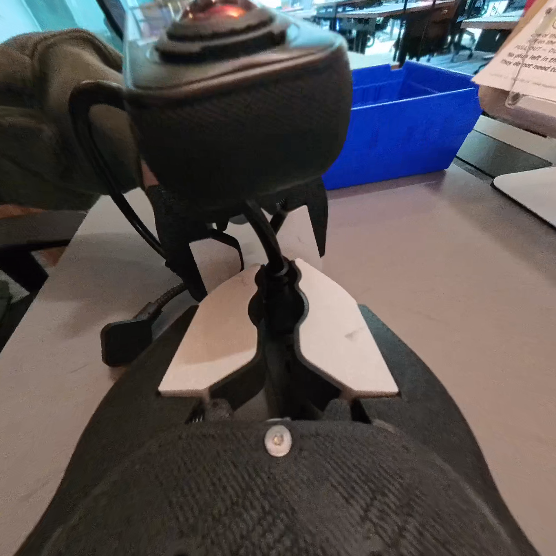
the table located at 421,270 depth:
23.4 centimeters
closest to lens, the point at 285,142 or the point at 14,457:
the point at 285,142
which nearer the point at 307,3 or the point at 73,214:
the point at 73,214
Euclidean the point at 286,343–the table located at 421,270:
15.8 centimeters
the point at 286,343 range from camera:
18.0 centimeters
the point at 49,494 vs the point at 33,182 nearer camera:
the point at 49,494
